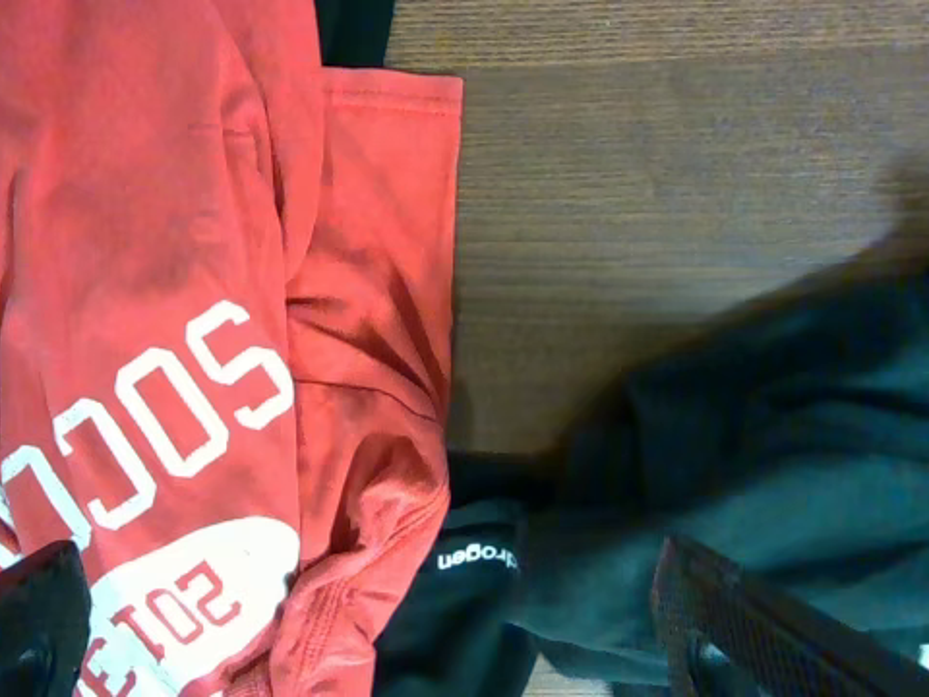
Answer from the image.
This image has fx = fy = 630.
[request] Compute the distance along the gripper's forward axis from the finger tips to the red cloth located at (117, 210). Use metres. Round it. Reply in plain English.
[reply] In the pointing direction, the distance still to close between the jaws and the red cloth located at (117, 210) is 0.16 metres.
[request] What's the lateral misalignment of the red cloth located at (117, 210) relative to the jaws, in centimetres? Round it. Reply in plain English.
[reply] The lateral offset of the red cloth located at (117, 210) from the gripper fingertips is 10 centimetres to the left.
